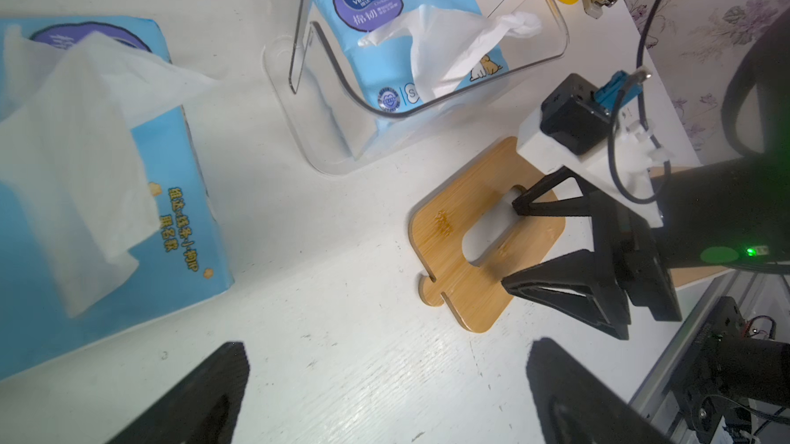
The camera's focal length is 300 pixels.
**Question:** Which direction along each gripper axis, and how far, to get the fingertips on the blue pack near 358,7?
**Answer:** Left by 2.0 cm, up by 9.7 cm, forward by 15.8 cm.

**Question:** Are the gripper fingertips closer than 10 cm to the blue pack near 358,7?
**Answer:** Nope.

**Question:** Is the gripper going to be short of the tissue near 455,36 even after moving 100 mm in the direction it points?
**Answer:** Yep.

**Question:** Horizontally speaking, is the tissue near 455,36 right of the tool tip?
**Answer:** Yep.

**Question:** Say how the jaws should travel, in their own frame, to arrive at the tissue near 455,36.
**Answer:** Right by 4.1 cm, up by 8.2 cm, forward by 13.9 cm.

